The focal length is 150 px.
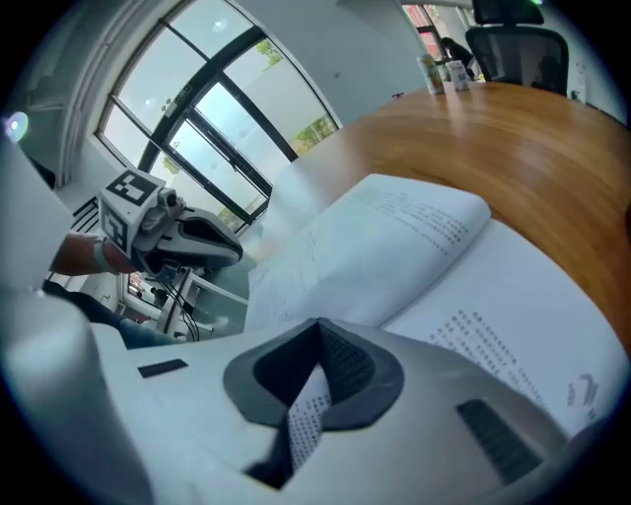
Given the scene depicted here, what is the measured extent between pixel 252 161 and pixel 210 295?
8.810 feet

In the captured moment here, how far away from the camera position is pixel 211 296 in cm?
243.8

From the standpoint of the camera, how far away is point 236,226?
10.320 ft

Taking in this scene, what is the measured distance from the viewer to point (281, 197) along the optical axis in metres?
0.401

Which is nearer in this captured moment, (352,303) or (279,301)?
(352,303)

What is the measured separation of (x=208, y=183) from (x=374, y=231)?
337.7 cm

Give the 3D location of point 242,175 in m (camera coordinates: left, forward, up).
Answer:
(1.446, 2.485, 1.371)

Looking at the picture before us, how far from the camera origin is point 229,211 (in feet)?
9.463

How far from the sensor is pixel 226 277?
2426mm

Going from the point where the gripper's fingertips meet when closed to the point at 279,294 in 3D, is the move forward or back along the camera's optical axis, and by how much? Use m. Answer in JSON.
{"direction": "forward", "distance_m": 0.073}

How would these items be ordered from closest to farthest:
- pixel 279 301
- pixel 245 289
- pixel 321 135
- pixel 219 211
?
1. pixel 279 301
2. pixel 245 289
3. pixel 321 135
4. pixel 219 211

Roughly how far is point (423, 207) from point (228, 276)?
2898mm

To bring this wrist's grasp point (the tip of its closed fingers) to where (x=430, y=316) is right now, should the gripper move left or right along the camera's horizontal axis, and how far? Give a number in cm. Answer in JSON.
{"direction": "right", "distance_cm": 7.6}

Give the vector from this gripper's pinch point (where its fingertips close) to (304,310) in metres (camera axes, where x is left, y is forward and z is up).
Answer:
(0.008, 0.038, -0.011)

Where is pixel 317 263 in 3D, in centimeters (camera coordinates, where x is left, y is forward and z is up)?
(0.1, 17.1, -1.9)

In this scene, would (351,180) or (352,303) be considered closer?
(352,303)

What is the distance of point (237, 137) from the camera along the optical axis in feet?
6.727

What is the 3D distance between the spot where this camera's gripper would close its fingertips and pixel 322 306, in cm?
3.1

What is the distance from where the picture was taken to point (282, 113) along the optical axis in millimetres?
1972

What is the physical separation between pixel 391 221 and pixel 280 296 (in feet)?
0.505

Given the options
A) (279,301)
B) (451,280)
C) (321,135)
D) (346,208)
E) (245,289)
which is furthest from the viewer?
(321,135)

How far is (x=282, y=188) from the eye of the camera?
1.493 feet

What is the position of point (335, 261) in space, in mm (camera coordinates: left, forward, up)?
(-18, 157, -15)

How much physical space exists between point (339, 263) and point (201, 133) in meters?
3.305

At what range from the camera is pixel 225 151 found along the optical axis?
2132 millimetres

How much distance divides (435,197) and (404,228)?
0.050 m

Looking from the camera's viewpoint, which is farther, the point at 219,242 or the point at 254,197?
the point at 254,197
